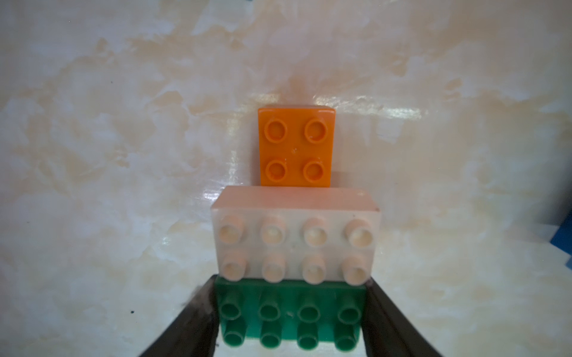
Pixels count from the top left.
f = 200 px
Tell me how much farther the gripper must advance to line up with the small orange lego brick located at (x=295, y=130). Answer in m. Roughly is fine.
0.01
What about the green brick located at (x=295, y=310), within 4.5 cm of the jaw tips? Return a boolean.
True
